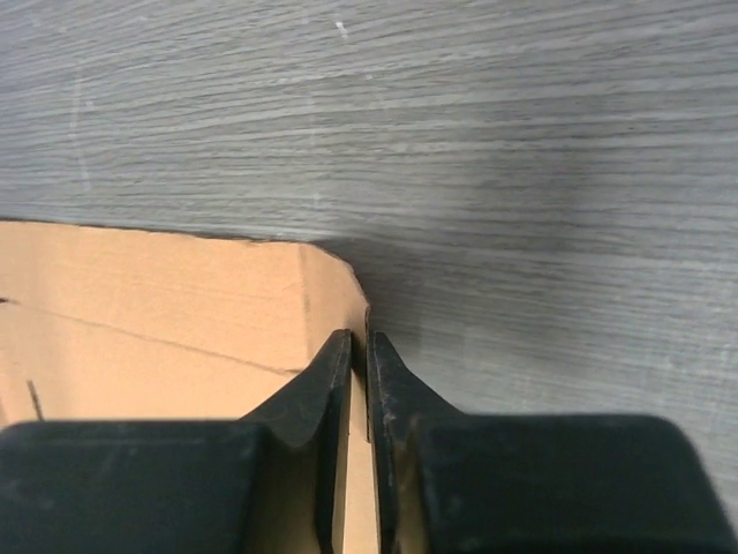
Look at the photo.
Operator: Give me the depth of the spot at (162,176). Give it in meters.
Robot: 0.208 meters.
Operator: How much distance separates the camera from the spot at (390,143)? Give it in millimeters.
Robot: 151 millimeters.
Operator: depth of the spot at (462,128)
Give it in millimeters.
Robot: 139 millimeters.
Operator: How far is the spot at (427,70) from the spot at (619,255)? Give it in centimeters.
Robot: 7.9 centimeters.
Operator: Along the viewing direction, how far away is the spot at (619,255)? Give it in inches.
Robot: 5.0 inches.
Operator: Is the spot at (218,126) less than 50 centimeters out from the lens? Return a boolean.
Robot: True
